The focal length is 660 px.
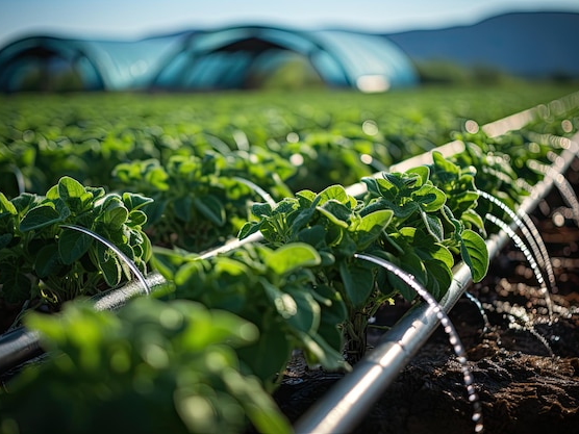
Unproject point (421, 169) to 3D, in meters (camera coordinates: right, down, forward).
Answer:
(0.49, -0.18, 2.46)

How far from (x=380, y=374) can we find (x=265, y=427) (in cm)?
50

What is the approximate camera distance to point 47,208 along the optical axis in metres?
2.10

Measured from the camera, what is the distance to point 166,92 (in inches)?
1475

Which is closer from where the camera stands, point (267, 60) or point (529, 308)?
point (529, 308)

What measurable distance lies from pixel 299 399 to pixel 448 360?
759mm

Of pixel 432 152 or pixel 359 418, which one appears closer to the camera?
pixel 359 418

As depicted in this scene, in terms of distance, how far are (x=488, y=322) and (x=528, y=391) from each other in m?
0.81

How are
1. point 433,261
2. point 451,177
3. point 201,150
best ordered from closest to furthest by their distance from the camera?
point 433,261
point 451,177
point 201,150

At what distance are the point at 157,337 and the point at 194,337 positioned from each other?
0.06 m

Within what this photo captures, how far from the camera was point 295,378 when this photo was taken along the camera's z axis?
7.26ft

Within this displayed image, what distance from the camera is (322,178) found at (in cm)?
439

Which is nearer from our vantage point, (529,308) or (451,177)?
(451,177)

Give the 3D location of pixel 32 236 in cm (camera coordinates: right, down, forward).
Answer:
(-85, 7, 218)

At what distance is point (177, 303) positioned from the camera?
3.82 feet

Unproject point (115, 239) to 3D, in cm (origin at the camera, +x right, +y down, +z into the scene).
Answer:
(-58, 8, 220)

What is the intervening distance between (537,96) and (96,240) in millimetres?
20548

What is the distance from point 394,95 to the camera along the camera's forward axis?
21713 mm

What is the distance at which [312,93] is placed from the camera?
26581 mm

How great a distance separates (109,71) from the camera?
35507 mm

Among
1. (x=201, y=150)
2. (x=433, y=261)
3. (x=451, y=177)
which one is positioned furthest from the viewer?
(x=201, y=150)

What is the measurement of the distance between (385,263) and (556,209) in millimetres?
4681

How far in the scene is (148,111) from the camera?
11.3 metres
